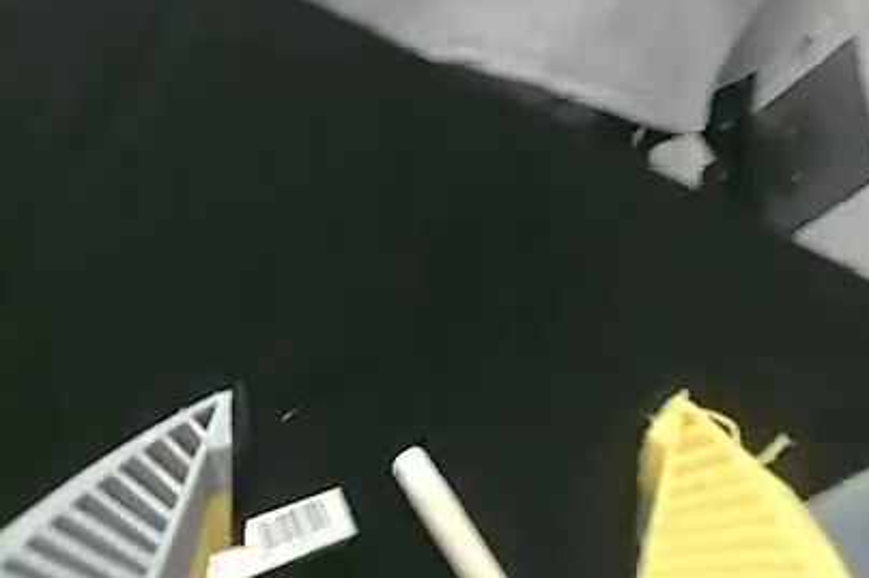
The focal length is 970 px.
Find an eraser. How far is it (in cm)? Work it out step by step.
Position in the image: (278, 531)
Edges: (262, 513), (283, 565)
Size in pixels = √((283 − 262)² + (565 − 513)²) = 56 px
Actual size ≈ 1.7 cm
Distance from the camera = focal length × actual size / size in pixels = 970 × 1.7 / 56 = 29.4 cm
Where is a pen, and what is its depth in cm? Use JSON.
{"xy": [469, 566], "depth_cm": 33.2}
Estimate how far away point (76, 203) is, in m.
0.348
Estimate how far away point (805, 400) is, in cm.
42.9
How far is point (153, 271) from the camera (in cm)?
34.6
